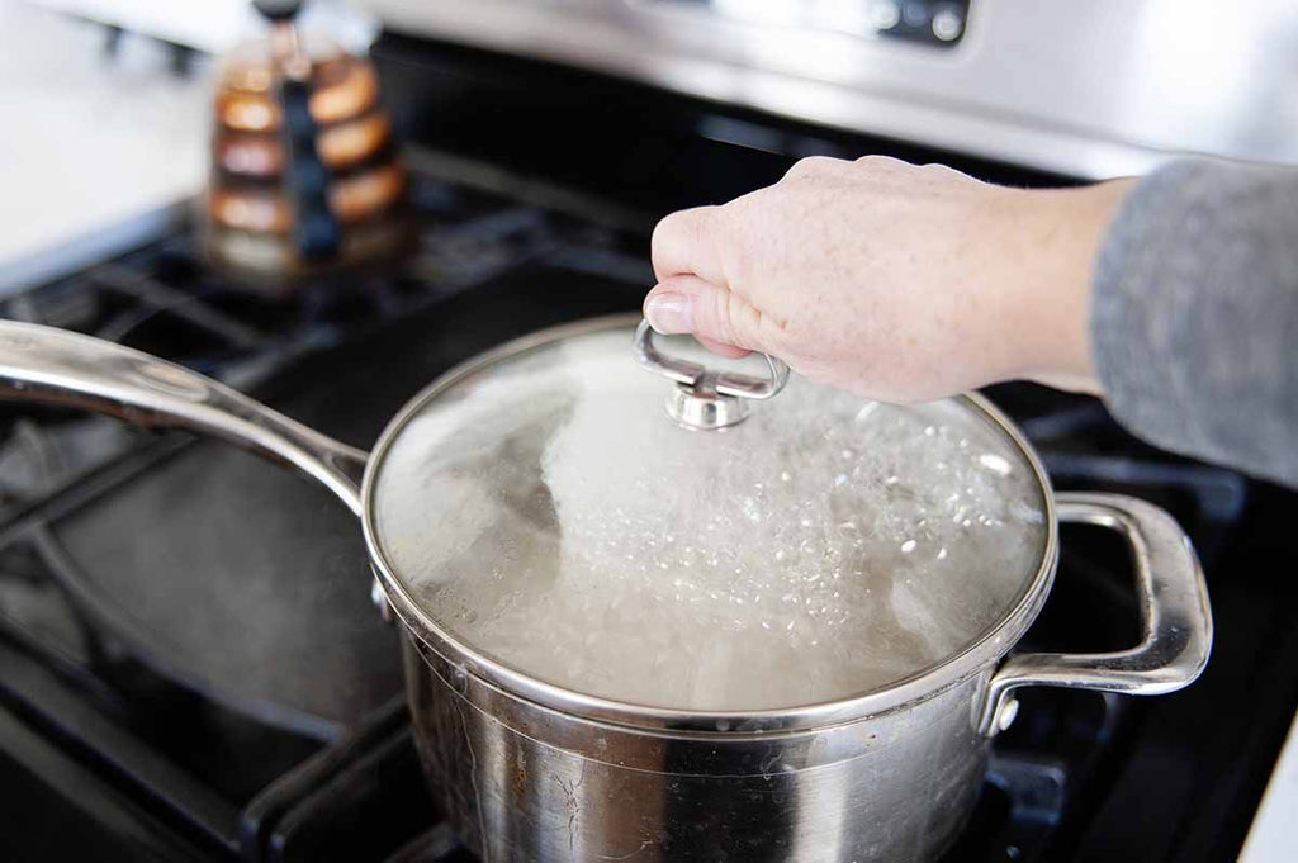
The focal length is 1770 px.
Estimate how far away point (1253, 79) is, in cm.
67.9
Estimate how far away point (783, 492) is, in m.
0.549
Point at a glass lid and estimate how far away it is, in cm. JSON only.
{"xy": [704, 529], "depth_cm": 53.6}
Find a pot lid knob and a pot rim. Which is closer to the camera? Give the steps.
Pot lid knob: at (706, 385), depth: about 56.0 cm
Pot rim: at (699, 719), depth: about 47.8 cm
Comparison: 47.8 < 56.0
Closer to the camera: pot rim
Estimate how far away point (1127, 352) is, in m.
0.447
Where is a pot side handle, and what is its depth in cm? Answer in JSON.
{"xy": [1157, 615], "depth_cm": 53.9}
